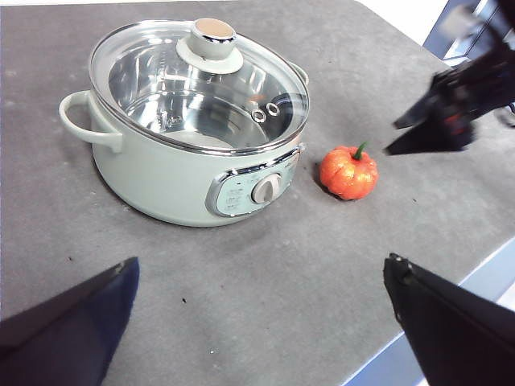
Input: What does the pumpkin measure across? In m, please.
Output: That'd be about 0.081 m.
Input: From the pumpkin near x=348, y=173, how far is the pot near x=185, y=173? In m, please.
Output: My estimate is 0.246 m.
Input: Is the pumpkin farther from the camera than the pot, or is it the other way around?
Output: The pumpkin is further away.
